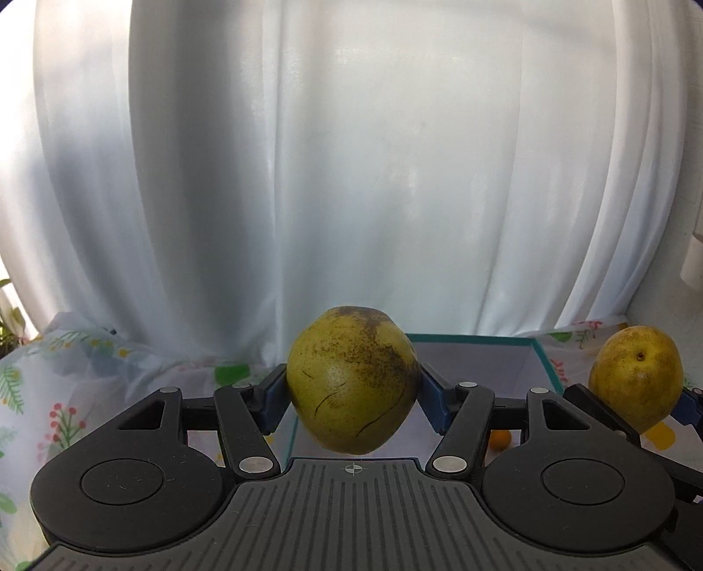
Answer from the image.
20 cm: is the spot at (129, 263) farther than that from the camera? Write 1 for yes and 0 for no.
1

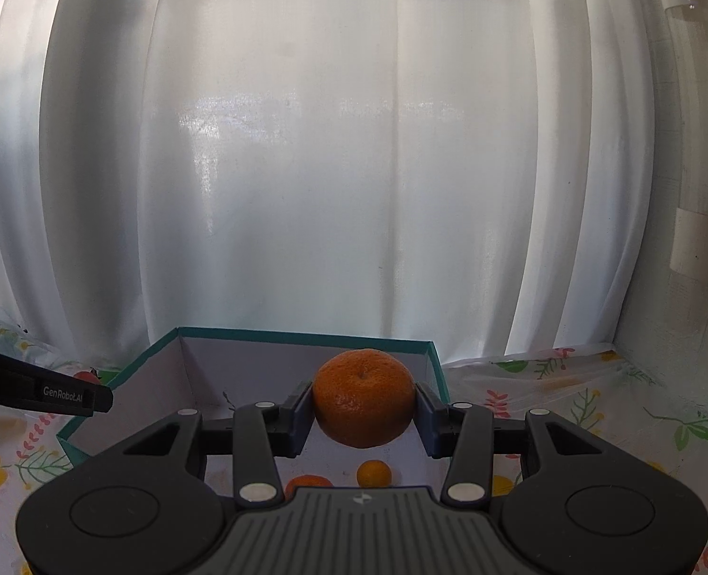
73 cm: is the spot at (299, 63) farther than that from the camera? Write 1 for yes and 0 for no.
0

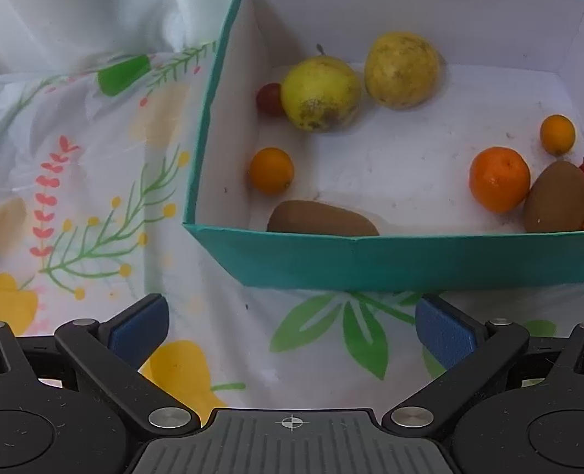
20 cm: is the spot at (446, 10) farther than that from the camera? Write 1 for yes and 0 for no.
1

